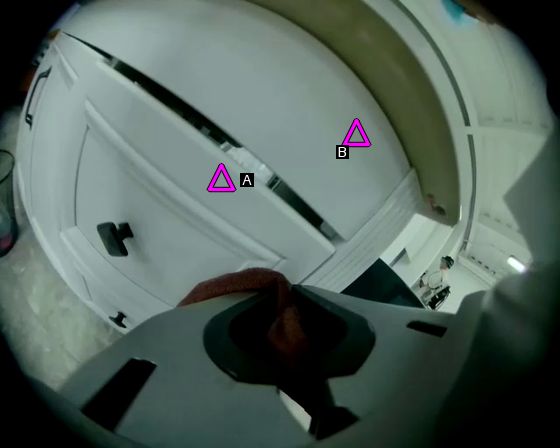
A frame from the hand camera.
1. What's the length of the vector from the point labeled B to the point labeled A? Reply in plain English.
The distance from the point labeled B to the point labeled A is 8.8 cm.
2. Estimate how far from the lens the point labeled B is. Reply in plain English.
The point labeled B has a depth from the camera of 6.9 cm.
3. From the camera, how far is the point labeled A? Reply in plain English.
The depth of the point labeled A is 6.8 cm.
